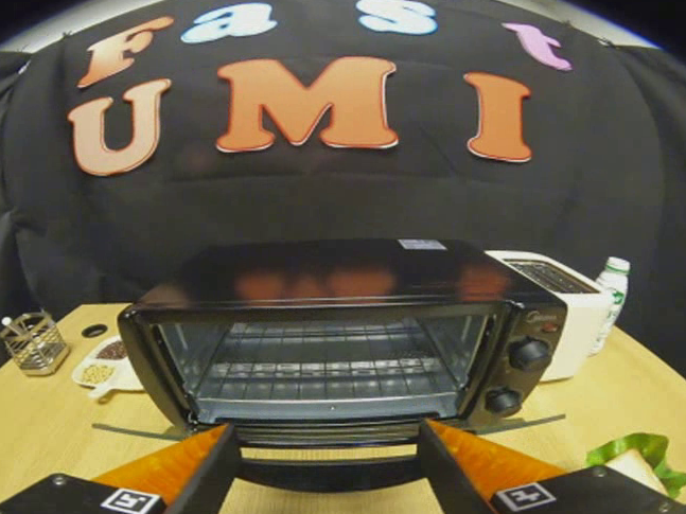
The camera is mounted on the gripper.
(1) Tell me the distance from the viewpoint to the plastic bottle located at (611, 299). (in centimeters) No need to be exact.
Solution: Roughly 34 cm.
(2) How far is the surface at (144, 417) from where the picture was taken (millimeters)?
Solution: I'd estimate 336 mm.
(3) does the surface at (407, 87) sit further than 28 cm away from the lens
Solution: yes
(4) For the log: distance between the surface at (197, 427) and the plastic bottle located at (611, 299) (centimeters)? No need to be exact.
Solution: About 52 cm.
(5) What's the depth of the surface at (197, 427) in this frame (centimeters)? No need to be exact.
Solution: It's 30 cm away.
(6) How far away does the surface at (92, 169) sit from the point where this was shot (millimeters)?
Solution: Approximately 652 mm.
